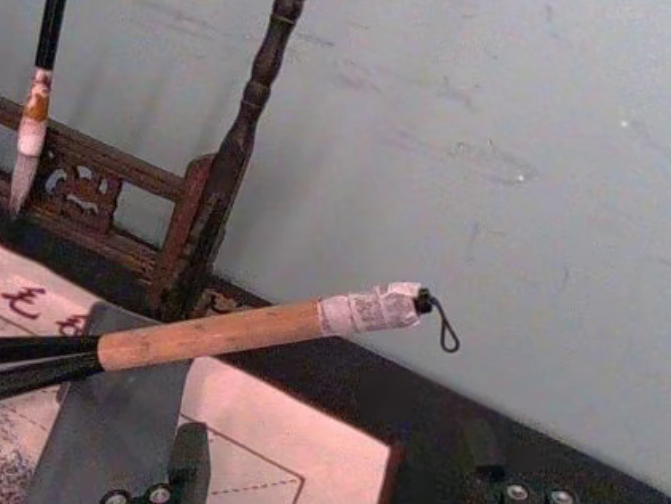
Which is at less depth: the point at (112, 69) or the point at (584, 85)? the point at (584, 85)
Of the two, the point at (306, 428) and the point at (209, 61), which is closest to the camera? the point at (306, 428)
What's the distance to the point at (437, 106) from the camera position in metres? 0.384 m
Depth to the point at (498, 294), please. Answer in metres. 0.420 m
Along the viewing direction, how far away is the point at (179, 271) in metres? 0.307 m
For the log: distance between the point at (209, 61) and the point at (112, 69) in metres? 0.074 m
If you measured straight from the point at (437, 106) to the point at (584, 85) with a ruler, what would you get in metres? 0.083 m
